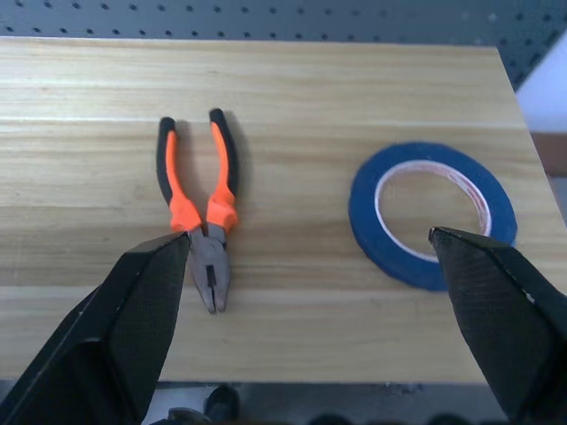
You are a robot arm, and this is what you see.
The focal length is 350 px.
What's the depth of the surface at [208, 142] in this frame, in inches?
About 10.3in.
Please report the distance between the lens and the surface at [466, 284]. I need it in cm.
8.5cm or so.
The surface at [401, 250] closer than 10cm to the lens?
Nope
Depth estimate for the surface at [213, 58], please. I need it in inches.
The camera is 12.0in from the surface at [213, 58].
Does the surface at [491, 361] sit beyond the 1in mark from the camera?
Yep
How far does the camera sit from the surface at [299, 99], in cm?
Somewhere near 28.7cm.
